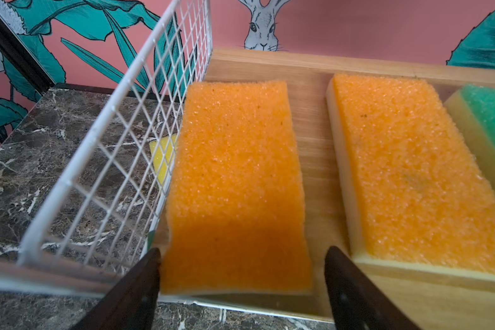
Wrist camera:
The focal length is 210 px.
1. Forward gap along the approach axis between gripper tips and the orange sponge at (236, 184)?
0.025 metres
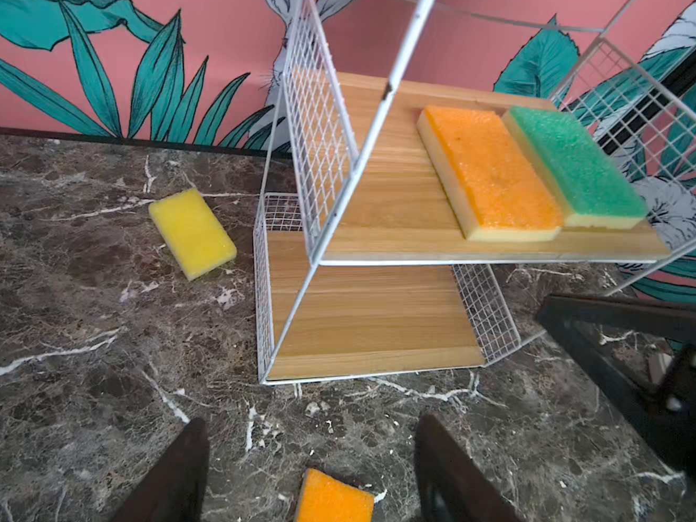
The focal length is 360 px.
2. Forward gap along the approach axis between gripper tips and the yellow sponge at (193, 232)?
0.355 metres
